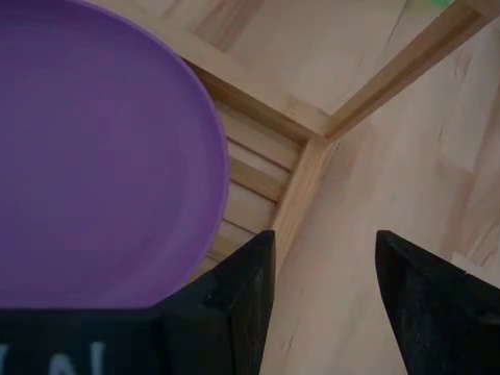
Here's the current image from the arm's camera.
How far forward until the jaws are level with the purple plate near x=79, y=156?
about 9.4 cm
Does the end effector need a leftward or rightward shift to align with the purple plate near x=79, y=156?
left
